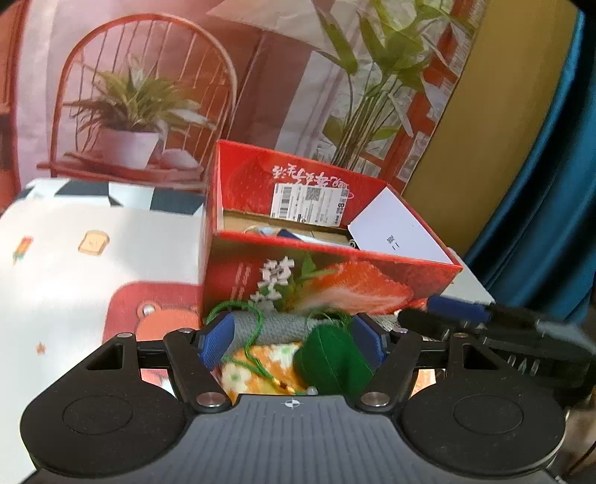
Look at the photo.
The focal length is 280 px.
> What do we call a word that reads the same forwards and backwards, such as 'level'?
A word that reads the same in both directions is called a palindrome.
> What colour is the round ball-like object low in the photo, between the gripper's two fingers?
It is dark green.
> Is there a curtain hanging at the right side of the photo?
Yes, there is.
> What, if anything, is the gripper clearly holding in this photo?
The gripper's fingers are apart, and it doesn't appear to be holding anything.
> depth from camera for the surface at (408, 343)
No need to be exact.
9 cm
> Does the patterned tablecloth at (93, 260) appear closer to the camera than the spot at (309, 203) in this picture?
yes
